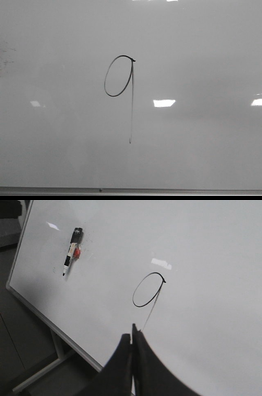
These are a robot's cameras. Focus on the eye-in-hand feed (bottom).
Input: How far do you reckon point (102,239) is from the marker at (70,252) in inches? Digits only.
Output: 4
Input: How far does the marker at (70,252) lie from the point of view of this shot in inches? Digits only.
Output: 22
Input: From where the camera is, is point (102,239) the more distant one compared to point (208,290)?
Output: Yes
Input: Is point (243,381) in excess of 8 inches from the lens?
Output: Yes
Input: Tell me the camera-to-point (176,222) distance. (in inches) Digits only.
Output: 16
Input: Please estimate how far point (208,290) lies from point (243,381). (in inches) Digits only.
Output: 6
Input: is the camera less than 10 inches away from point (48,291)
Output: No
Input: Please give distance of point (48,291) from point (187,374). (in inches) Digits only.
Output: 19
